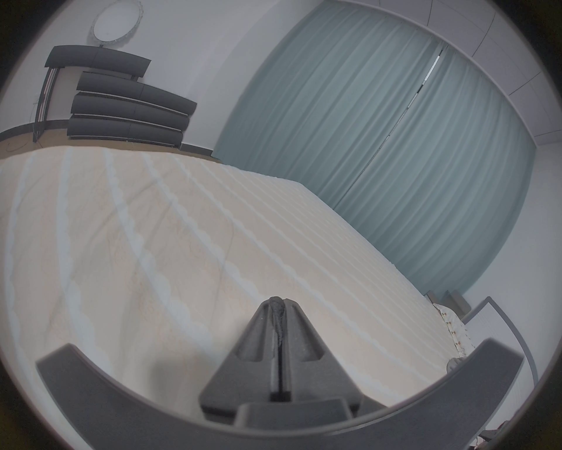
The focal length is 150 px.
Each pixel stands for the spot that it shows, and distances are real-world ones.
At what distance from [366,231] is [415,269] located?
0.62m

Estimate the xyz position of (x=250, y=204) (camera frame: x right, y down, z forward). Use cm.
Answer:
(-6.7, -4.5, 33.2)

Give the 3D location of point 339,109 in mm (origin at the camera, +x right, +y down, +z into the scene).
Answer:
(532, -1034, 1104)

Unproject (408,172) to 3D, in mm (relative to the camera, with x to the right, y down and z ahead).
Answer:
(1053, -429, 976)

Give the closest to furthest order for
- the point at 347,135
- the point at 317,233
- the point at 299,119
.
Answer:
the point at 317,233, the point at 347,135, the point at 299,119

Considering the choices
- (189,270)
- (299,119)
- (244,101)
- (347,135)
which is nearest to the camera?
(189,270)

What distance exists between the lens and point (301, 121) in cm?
127.6

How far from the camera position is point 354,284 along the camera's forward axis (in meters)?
0.31

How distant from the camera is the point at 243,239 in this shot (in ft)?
0.73

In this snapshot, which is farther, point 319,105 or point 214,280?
point 319,105

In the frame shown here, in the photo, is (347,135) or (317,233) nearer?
(317,233)

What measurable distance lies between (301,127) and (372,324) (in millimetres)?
1540

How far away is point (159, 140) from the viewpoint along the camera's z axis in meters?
1.17

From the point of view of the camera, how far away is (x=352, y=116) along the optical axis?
1.07 meters

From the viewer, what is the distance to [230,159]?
1.72m

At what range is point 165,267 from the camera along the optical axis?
117 mm

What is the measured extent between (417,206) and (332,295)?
1.33m

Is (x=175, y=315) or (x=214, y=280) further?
(x=214, y=280)

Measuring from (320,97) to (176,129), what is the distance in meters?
1.50

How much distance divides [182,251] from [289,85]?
184.7 centimetres

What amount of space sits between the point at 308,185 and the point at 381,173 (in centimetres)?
65.0

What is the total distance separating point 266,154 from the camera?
1497mm

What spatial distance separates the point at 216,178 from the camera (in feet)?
1.11
